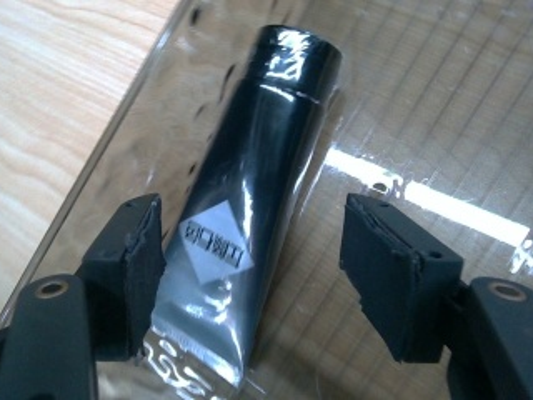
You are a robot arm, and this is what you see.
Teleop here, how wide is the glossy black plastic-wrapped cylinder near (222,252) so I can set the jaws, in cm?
4.1cm
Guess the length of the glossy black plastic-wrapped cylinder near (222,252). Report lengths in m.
0.143m
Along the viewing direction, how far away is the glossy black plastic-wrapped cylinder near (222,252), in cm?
15.1cm
